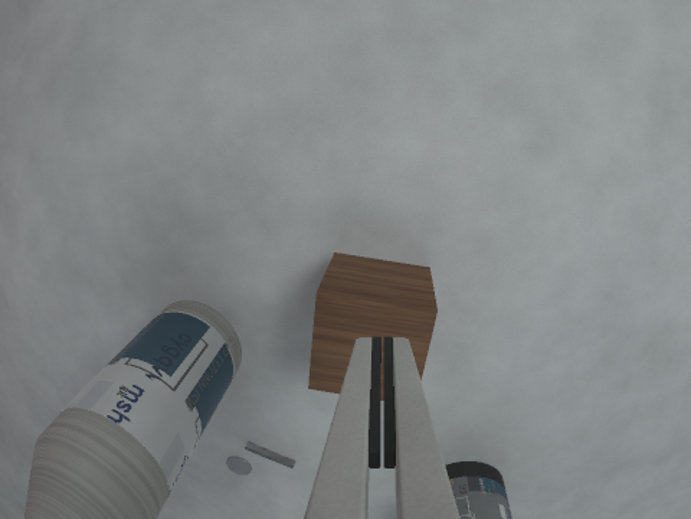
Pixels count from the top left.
Prompt: Looking at this photo, what's the depth of the spot at x=465, y=303? Answer in a sentence.
Response: The camera sees the spot at x=465, y=303 at a depth of 22.8 centimetres.

Prompt: Camera-to-coin at x=239, y=464 range? Answer in a sentence.
Response: The coin at x=239, y=464 sits 29.4 centimetres from the camera.

Prompt: Out of the spot at x=64, y=121 and the bottle at x=136, y=420, which one is the farther away? Answer in a sentence.
Response: Of the spot at x=64, y=121 and the bottle at x=136, y=420, the one with the larger depth is the spot at x=64, y=121.

